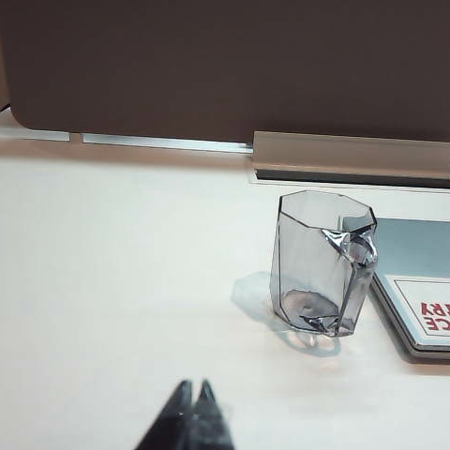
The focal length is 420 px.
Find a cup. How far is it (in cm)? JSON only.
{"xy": [325, 252], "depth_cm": 31.1}
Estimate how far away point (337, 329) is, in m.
0.325
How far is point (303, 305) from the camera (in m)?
0.346
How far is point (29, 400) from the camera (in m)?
0.285
